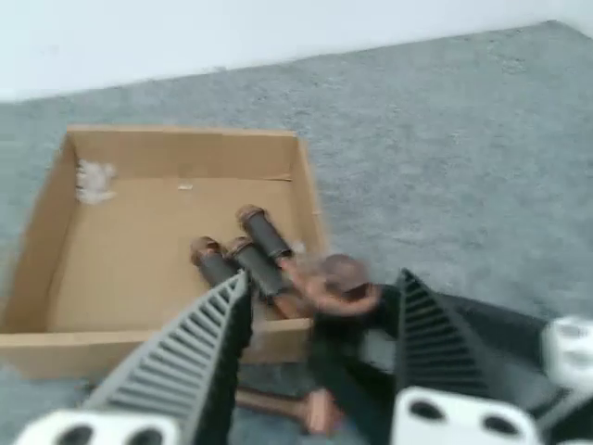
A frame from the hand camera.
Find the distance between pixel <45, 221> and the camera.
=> 246 mm
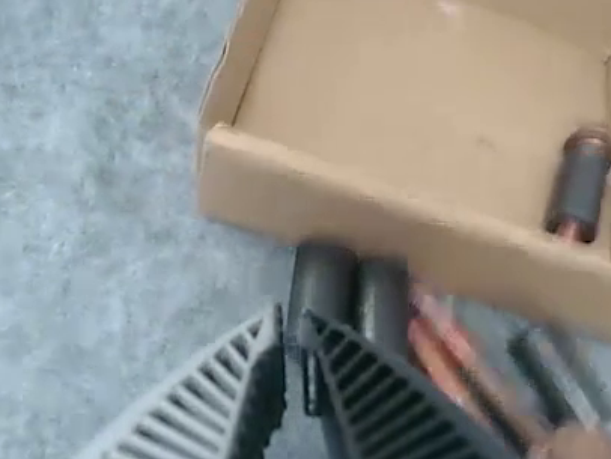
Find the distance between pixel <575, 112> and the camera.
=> 281 mm
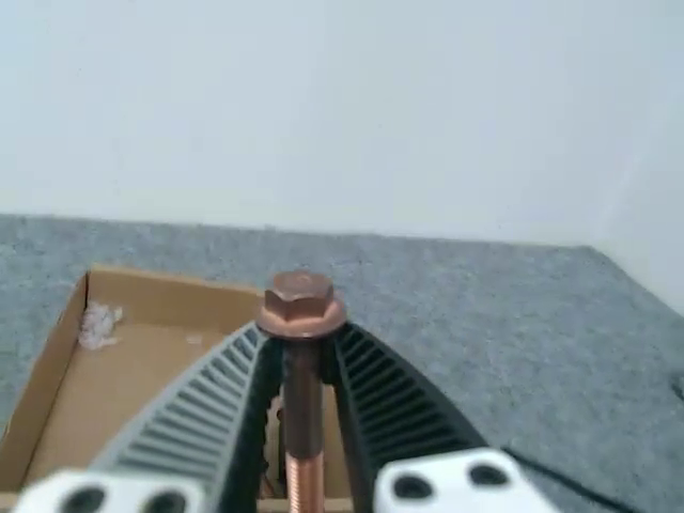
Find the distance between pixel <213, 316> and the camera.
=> 335 mm
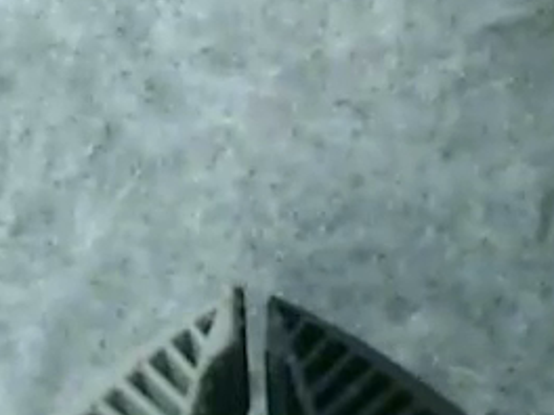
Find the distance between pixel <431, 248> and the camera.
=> 146 mm
